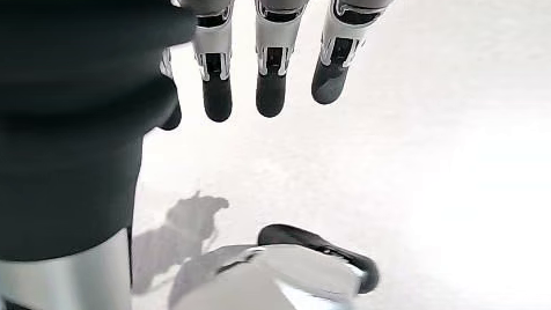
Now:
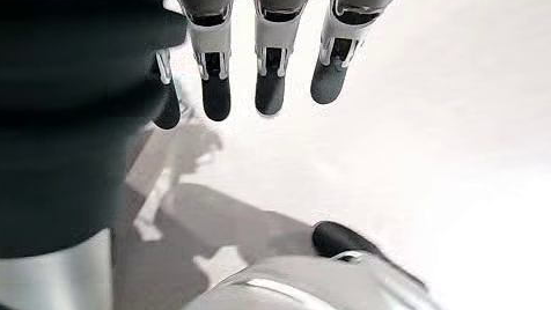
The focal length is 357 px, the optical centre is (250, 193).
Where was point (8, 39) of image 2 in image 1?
on the gripper
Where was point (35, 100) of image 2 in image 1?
on the gripper
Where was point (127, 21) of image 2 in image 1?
on the gripper
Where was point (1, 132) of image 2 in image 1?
on the gripper
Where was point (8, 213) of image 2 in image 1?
on the gripper
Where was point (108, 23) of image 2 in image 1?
on the gripper
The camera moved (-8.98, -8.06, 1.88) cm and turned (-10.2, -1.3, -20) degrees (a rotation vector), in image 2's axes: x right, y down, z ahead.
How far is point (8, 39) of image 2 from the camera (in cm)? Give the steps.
Same point in image 1: it moves with the camera, so can't triangulate
Estimated depth ~ 4.4 cm
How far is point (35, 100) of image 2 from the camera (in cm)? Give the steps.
Same point in image 1: it moves with the camera, so can't triangulate
Estimated depth ~ 5.0 cm
